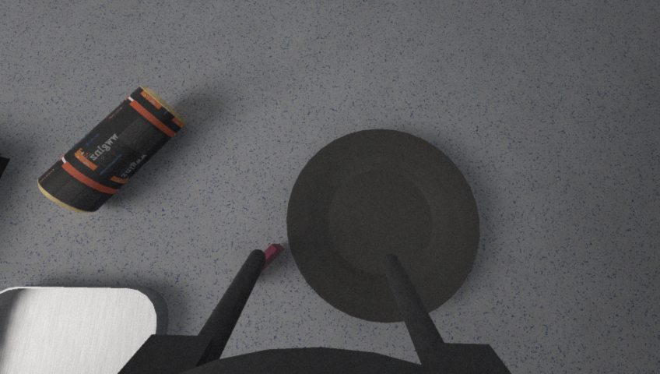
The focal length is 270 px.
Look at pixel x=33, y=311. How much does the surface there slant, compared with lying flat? 0°
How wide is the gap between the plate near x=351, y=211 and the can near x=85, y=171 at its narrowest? 14 cm
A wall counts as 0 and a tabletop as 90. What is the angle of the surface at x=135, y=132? 49°
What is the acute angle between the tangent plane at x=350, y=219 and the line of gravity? 90°
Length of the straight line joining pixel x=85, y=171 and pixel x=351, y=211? 25 cm
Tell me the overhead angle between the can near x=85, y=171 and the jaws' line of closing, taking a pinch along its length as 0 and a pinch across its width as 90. 52°
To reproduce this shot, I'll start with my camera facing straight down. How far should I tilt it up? 13°
